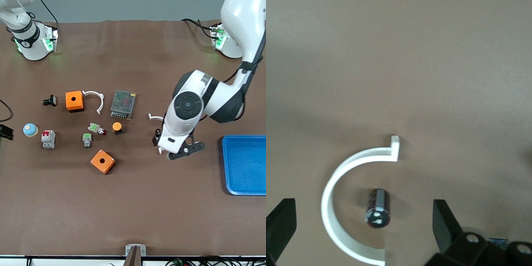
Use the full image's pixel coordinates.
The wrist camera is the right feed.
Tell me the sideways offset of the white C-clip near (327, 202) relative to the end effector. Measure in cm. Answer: left: 5.6 cm
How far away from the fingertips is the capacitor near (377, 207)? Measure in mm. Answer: 114 mm
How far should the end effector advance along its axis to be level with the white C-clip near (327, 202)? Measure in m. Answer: 0.131 m
